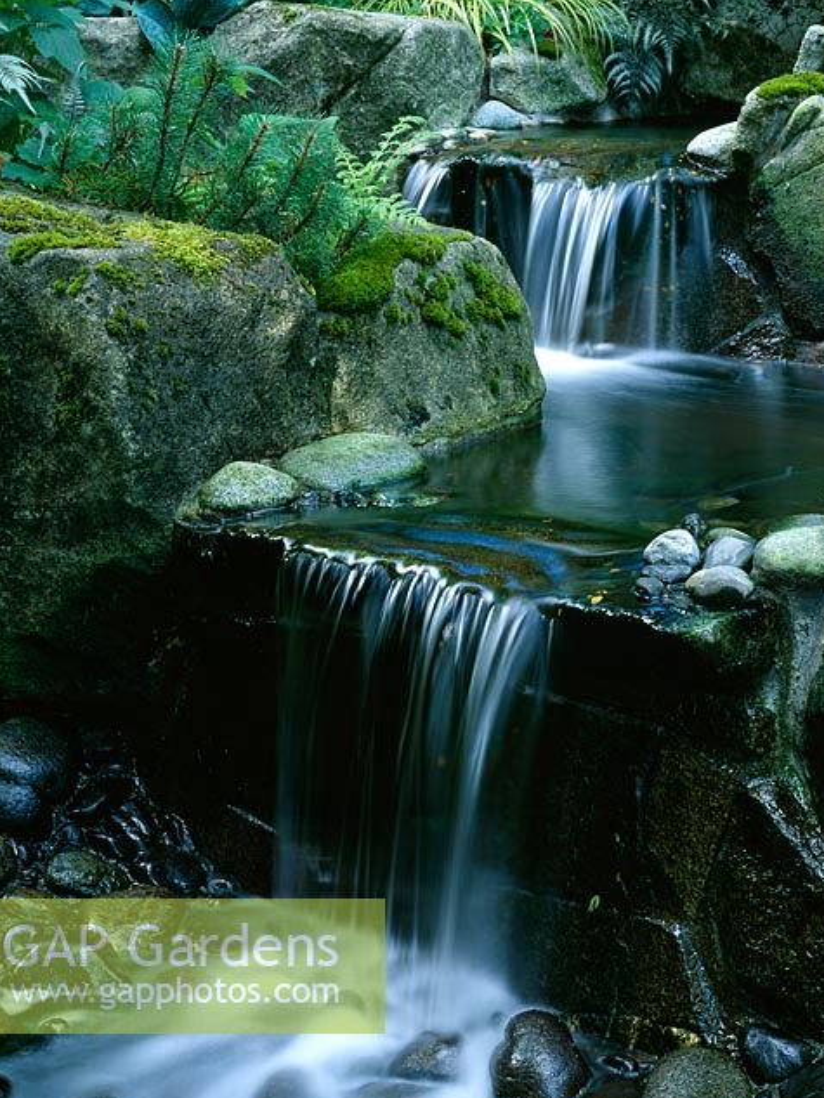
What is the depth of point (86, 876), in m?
5.152
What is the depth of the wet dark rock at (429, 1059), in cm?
423.4
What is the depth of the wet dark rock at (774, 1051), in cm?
390.8
